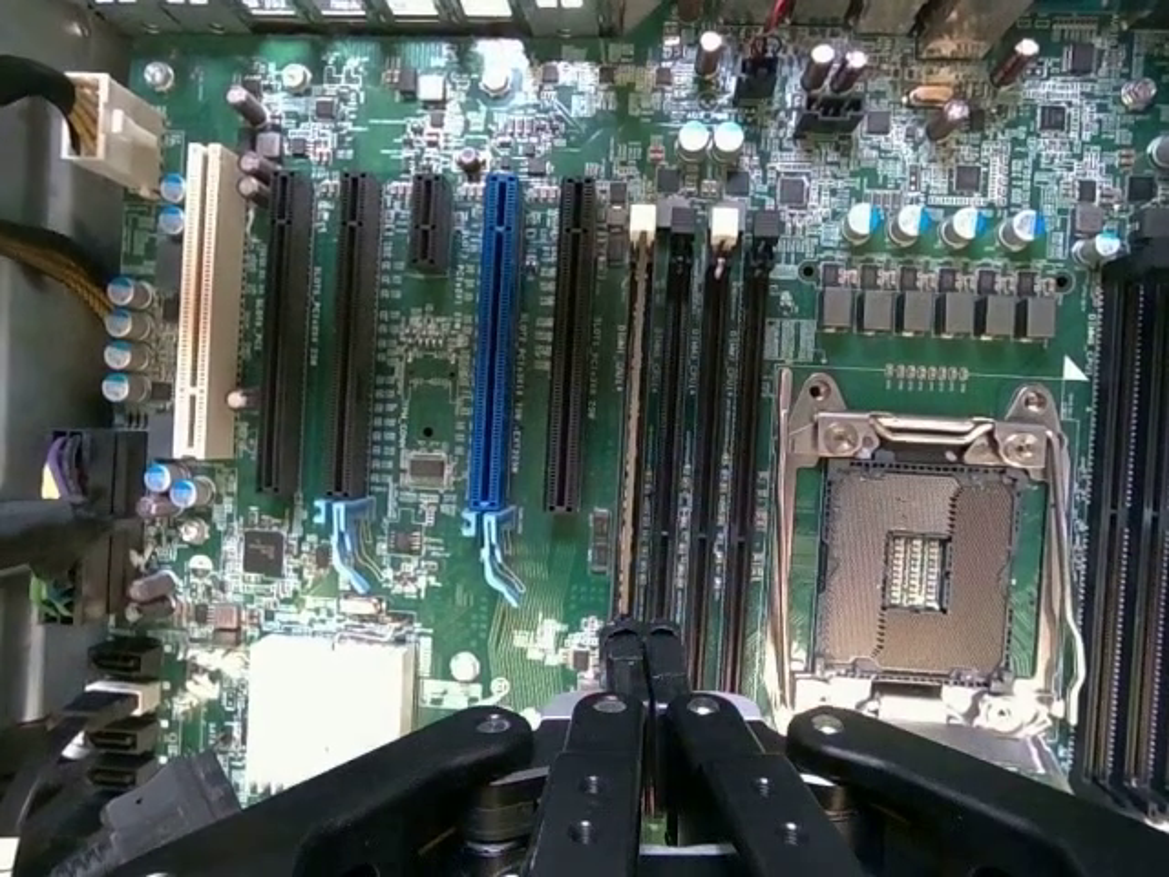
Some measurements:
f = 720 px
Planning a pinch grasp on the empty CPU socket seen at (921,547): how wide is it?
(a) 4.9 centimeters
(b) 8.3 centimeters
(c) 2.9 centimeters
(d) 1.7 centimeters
a
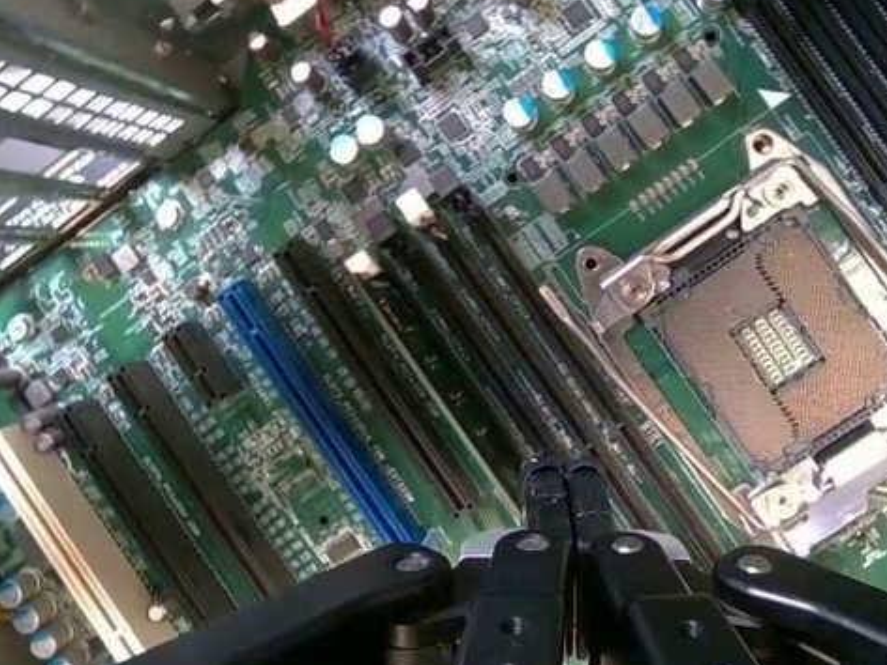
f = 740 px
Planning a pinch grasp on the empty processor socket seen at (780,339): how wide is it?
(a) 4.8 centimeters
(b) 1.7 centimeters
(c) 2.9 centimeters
a
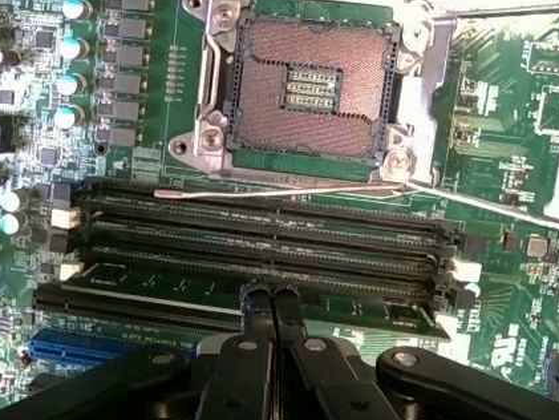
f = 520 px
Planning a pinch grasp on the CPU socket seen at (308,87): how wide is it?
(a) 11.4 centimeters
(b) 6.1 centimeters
b
